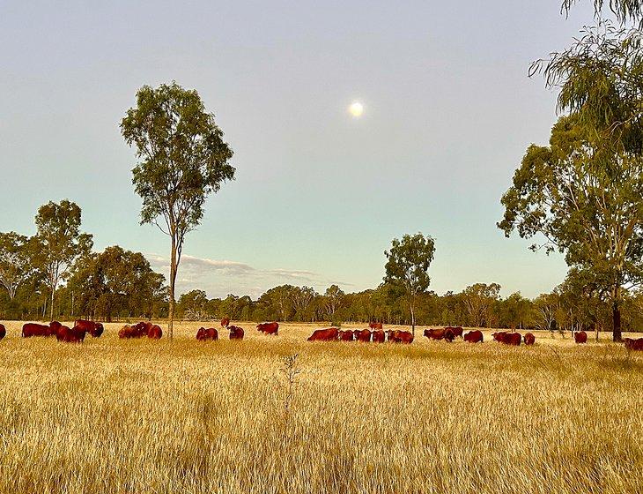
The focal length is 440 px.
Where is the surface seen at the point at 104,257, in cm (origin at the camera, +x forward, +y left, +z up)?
(7781, 3838, -179)

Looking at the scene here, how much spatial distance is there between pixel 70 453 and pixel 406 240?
40.1m

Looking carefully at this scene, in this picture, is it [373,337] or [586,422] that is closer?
[586,422]

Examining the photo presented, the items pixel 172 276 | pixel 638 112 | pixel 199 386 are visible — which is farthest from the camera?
pixel 172 276

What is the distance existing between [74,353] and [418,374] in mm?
11081

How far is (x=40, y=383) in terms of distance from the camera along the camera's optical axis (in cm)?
779

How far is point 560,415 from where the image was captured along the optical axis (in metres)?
6.07

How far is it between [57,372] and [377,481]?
8.44m

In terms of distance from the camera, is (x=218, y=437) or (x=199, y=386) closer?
(x=218, y=437)

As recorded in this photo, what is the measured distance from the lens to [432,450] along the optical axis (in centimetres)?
441

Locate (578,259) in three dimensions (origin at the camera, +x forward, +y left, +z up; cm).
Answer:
(2862, -1670, -83)

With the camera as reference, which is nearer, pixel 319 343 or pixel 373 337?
pixel 319 343

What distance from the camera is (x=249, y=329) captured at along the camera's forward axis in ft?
171

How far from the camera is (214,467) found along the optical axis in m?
3.87

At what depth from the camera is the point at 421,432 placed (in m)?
5.07

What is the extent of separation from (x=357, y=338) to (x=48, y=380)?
20.1 m

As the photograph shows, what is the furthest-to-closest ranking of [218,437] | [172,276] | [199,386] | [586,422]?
[172,276], [199,386], [586,422], [218,437]

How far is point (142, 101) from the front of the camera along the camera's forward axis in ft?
76.4

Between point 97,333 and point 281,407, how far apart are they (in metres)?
22.5

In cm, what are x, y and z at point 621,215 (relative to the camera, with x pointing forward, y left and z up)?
(2744, -1869, 195)

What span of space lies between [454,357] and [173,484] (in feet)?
47.0

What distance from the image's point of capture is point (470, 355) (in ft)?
56.2

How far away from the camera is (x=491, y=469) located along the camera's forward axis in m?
3.86
